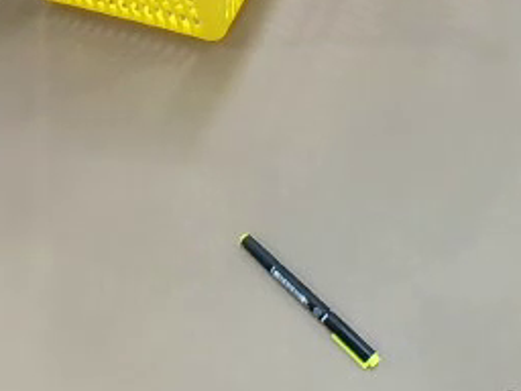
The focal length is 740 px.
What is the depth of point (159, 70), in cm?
61.4
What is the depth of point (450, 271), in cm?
52.1
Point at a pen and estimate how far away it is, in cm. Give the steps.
Pixel: (340, 330)
Edge pixels: (243, 234), (374, 365)
Span in pixels = sqrt((374 - 243)^2 + (365 - 234)^2) = 185 px
Actual span ≈ 13.4 cm
Depth = focal length * actual span / span in pixels = 740 * 13.4 / 185 = 53.6 cm
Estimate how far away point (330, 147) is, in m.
0.57
